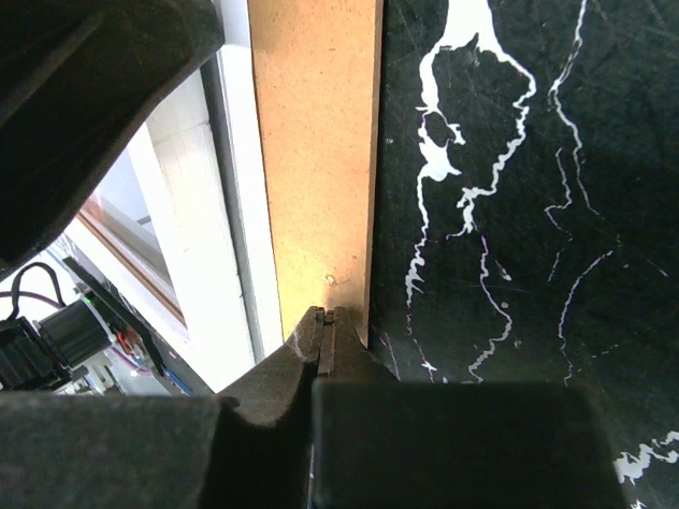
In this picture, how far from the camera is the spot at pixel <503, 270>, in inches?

4.1 in

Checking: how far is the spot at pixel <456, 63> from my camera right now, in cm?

8.7 cm

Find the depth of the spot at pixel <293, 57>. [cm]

11.2 cm

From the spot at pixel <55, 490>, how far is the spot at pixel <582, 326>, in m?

0.095 m

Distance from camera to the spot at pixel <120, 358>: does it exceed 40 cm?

Yes

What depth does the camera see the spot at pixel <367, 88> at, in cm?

10.2 cm

